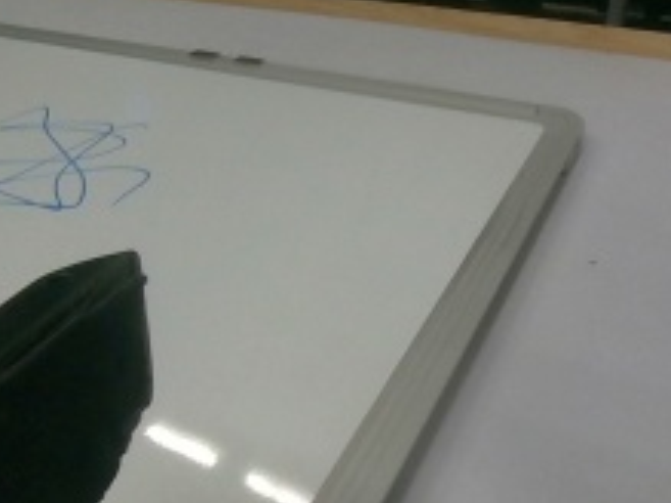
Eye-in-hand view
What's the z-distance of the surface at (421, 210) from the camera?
267 millimeters
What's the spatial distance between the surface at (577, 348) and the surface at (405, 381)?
61 millimeters
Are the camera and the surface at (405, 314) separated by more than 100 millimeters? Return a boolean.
true
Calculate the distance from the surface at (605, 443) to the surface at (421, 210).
118 millimeters
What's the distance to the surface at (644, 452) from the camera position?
179 millimeters
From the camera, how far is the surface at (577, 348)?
211 millimeters
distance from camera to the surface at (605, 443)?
183 millimeters
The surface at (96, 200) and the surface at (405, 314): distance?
153 millimeters
